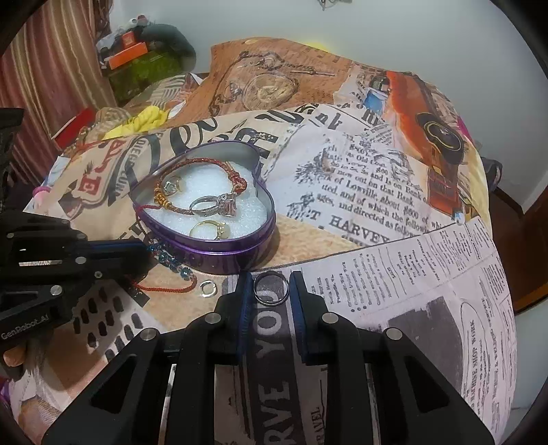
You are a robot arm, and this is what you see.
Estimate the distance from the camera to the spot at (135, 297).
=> About 110 mm.
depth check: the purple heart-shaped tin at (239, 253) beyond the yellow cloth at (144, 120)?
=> Nope.
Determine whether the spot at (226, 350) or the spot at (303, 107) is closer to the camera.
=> The spot at (226, 350).
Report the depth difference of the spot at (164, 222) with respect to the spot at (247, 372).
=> About 33 mm.
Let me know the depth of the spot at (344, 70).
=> About 461 mm.
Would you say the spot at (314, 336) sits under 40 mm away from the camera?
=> Nope.
